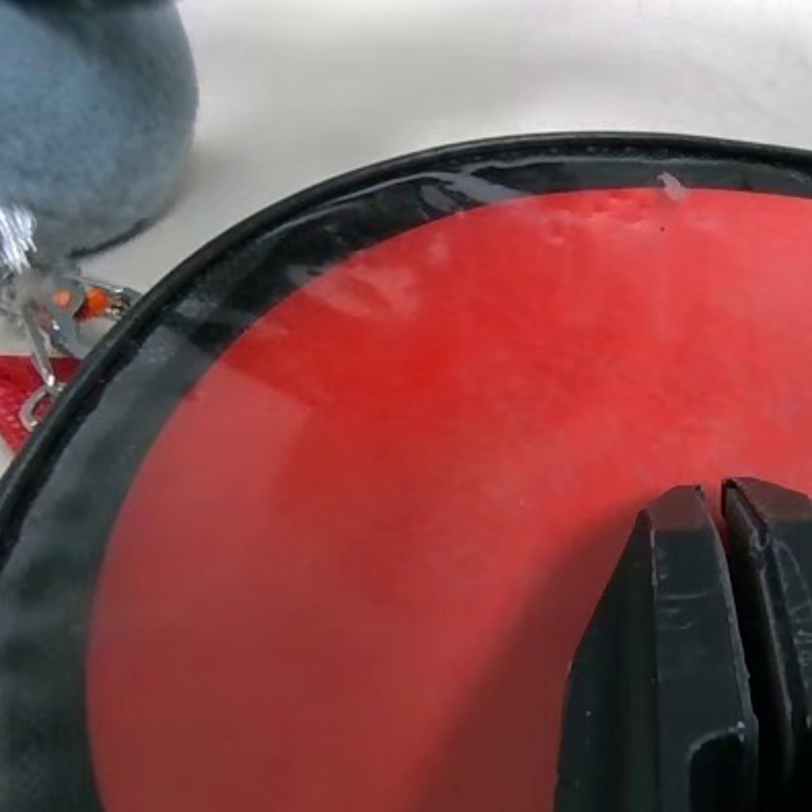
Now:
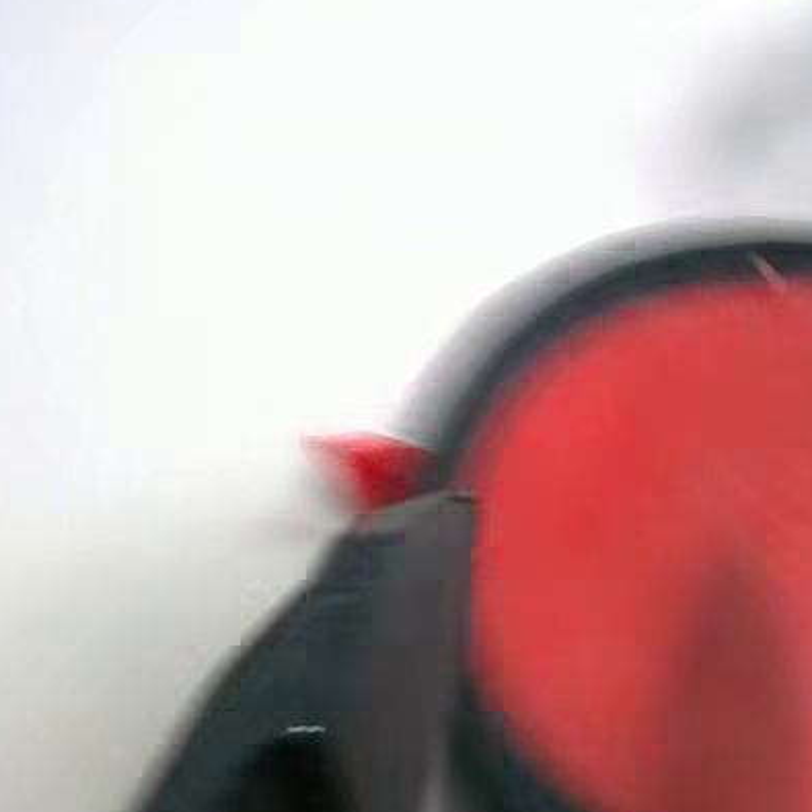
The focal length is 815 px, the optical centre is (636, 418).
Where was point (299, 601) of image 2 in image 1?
on the gripper
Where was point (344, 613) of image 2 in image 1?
on the gripper
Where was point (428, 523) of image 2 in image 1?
on the gripper
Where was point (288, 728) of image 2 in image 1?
on the gripper
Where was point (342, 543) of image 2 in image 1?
on the gripper
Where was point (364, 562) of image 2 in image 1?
on the gripper
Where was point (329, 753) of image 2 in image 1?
on the gripper
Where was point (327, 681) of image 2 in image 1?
on the gripper
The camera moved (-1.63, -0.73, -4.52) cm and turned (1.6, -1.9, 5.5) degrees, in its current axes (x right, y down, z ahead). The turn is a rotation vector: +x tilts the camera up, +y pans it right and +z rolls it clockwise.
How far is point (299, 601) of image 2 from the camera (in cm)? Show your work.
In image 1: it moves with the camera, so can't triangulate
Depth by eye: about 7.1 cm
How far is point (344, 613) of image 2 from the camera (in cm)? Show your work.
In image 1: it moves with the camera, so can't triangulate
Depth by eye: about 6.9 cm
